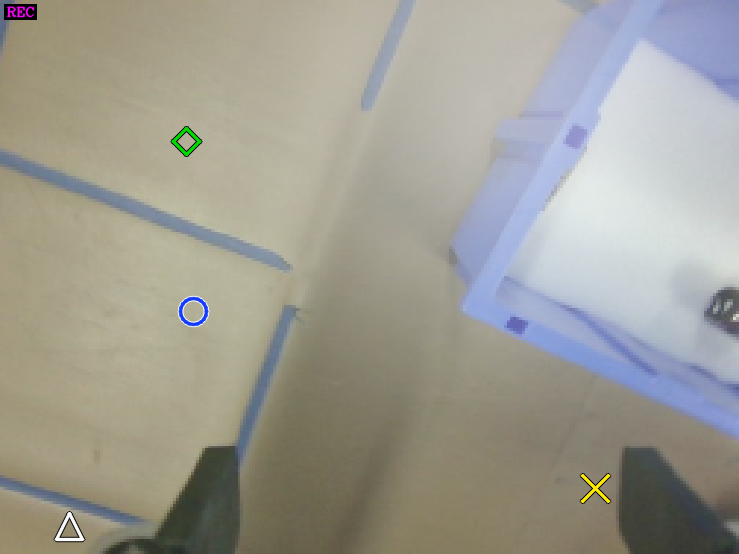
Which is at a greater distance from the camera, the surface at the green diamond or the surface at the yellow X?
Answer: The surface at the yellow X.
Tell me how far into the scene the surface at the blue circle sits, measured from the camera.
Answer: About 43.6 cm.
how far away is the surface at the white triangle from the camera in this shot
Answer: About 47.7 cm.
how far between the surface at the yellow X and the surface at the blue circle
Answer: About 32.9 cm.
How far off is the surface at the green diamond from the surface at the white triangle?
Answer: About 30.8 cm.
